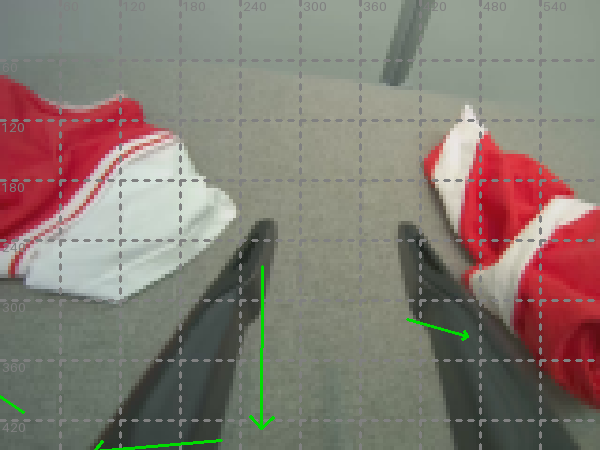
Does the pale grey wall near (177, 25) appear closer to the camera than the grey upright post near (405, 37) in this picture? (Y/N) Y
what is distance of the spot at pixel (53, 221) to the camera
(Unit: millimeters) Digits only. 185
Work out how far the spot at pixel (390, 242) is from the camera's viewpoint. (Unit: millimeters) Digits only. 217
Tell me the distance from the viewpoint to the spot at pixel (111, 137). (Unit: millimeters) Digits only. 224
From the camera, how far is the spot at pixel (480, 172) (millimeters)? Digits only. 225
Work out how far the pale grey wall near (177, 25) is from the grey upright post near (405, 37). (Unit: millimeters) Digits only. 448
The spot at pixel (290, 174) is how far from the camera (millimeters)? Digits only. 247
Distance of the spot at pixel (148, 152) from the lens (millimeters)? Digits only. 222
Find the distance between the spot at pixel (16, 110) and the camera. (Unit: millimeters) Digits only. 237
